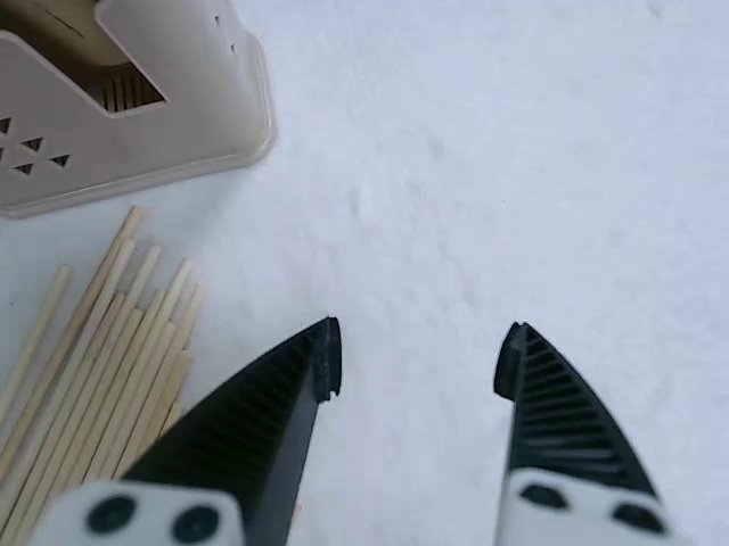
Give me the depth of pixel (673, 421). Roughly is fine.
198 mm

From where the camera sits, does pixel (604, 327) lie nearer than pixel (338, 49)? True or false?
True

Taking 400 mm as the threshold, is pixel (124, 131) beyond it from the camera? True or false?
False

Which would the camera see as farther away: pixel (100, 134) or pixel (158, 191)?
Pixel (158, 191)

